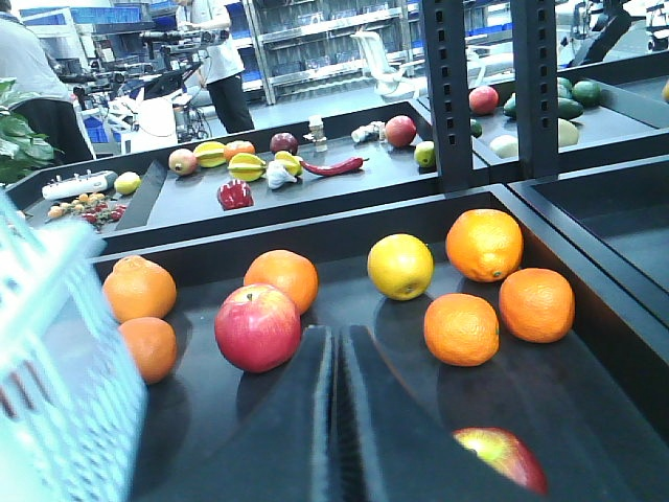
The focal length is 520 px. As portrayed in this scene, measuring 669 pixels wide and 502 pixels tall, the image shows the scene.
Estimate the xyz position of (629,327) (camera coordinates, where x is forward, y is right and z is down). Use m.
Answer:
(0.446, 0.252, 0.075)

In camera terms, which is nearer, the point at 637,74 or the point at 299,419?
the point at 299,419

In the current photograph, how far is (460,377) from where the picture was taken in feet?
1.737

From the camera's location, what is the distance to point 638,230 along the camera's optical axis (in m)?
0.735

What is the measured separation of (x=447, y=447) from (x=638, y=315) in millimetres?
459

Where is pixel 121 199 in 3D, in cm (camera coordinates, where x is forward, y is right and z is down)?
(139.9, -56.8, -10.8)

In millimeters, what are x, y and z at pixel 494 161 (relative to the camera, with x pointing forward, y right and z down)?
(897, 278, -134)

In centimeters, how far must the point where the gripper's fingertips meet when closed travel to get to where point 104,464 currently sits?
35.9

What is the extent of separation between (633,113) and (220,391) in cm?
117.2

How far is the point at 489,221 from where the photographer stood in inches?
25.85

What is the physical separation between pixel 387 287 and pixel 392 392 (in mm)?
574

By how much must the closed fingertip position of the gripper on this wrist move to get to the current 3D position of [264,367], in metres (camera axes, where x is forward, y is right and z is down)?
(0.451, -0.075, 0.111)

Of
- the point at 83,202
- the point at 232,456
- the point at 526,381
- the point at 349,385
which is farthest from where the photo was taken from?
the point at 83,202

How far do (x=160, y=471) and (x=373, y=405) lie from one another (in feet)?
1.573

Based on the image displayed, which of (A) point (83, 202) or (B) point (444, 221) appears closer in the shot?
(B) point (444, 221)

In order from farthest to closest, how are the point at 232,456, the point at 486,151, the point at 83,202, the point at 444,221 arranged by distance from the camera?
the point at 83,202 → the point at 486,151 → the point at 444,221 → the point at 232,456

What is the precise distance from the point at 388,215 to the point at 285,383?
72.6cm

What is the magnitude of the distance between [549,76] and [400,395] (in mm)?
770

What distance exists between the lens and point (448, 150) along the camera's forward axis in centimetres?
80.3

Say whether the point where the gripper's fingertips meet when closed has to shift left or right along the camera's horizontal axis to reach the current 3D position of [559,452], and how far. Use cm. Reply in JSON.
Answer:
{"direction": "right", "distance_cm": 18.4}

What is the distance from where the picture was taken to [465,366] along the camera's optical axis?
0.541 metres

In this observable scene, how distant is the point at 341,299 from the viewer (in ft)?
2.352

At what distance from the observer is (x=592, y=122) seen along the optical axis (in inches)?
49.63

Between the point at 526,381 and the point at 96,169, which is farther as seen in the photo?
the point at 96,169

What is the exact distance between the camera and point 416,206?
802mm

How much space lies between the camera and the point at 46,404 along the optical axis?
312 millimetres

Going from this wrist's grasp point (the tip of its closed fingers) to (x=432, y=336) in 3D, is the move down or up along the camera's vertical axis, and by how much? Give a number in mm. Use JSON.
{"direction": "down", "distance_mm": 69}
